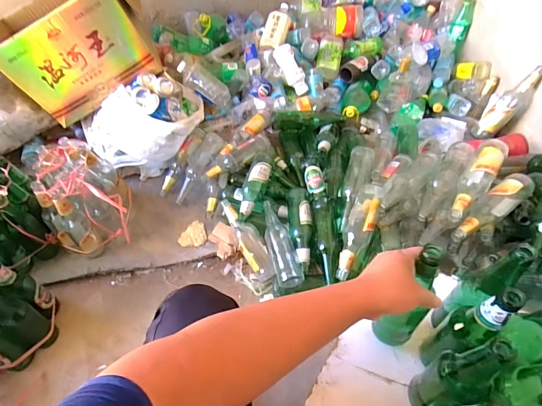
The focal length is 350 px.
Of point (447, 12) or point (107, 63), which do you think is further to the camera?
point (447, 12)

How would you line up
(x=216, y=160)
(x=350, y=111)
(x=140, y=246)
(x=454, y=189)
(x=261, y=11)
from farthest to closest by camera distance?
1. (x=261, y=11)
2. (x=350, y=111)
3. (x=216, y=160)
4. (x=140, y=246)
5. (x=454, y=189)

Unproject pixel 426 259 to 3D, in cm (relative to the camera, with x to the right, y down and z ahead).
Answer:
(19.5, 7.1, 45.7)

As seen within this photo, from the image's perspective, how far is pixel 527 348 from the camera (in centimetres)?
50.2

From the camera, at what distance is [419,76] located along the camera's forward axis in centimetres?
130.9

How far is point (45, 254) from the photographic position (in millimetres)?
957

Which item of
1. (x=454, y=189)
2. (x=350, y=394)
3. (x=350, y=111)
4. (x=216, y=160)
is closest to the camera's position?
(x=350, y=394)

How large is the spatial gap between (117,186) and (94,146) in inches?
10.91

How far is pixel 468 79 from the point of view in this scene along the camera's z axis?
1.263 meters

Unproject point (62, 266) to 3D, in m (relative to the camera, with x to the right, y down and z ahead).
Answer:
(-0.599, 0.183, 0.975)

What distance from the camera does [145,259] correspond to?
99.9 cm

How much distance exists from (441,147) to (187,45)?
931 millimetres

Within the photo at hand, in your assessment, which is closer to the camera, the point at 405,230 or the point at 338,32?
the point at 405,230

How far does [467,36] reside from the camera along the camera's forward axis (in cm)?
133.6

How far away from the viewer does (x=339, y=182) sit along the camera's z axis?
1.020 m

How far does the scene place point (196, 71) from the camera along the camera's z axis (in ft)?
3.910

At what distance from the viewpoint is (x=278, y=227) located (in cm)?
99.0

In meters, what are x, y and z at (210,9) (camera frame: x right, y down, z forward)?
(-0.245, -0.781, 1.404)

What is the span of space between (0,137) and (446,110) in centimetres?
149.1

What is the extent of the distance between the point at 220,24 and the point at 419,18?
76.9 centimetres

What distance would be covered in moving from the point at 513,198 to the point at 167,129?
0.959 m

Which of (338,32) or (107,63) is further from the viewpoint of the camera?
(338,32)

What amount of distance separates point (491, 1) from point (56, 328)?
65.37 inches
